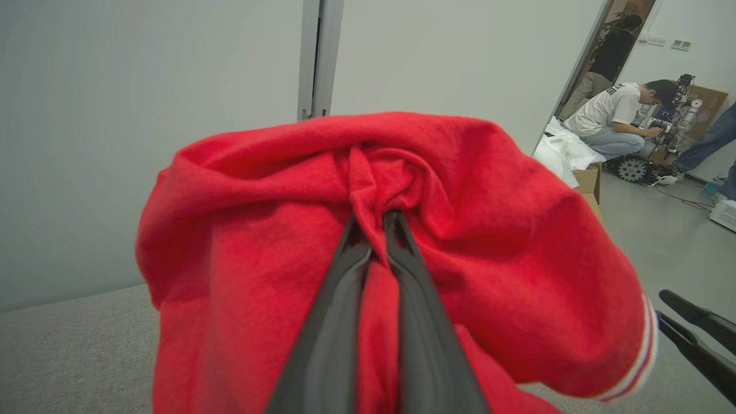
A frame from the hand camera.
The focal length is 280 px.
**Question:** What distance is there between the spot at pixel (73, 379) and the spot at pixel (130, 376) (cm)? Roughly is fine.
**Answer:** About 4 centimetres

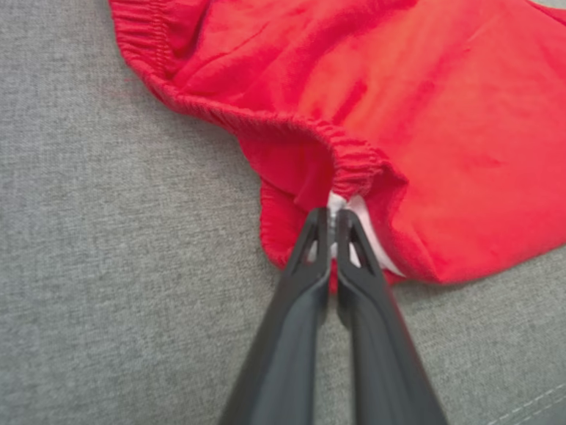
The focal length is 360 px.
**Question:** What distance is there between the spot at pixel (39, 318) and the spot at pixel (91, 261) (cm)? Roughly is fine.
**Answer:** About 2 centimetres

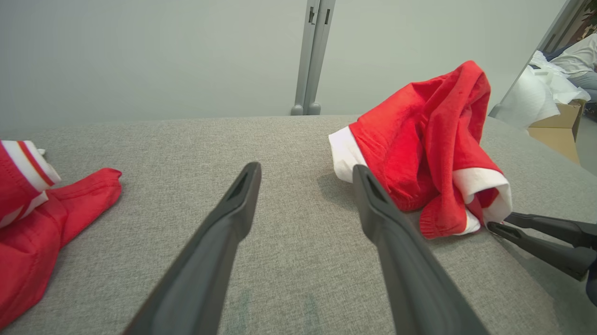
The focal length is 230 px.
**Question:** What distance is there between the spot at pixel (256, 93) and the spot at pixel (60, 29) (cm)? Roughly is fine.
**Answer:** About 38 centimetres

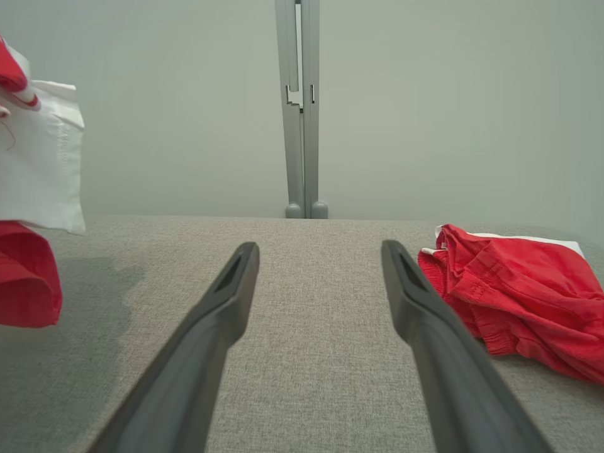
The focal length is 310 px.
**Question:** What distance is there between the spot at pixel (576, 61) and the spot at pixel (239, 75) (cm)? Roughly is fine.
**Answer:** About 58 centimetres

